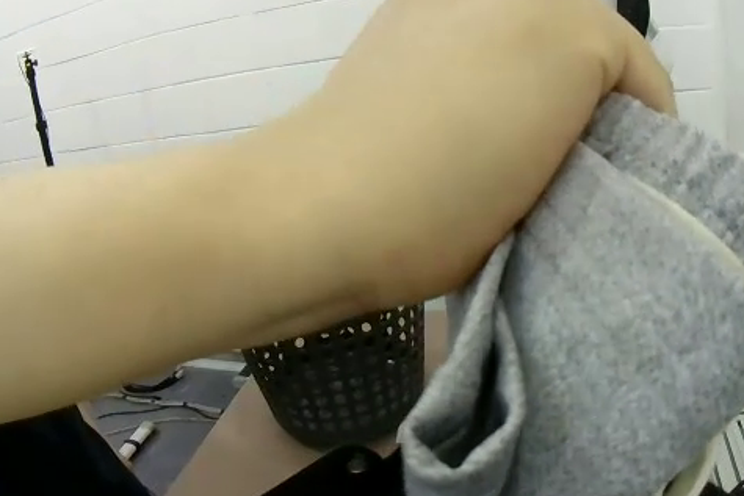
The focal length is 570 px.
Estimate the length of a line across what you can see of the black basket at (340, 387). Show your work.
Physical size ~ 18.0 cm
Edges: (270, 407), (423, 362)
Size in pixels = sqrt((423 - 270)**2 + (407 - 362)**2) = 159 px
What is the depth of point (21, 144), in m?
2.048
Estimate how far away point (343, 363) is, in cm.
55.8
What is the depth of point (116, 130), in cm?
191.2
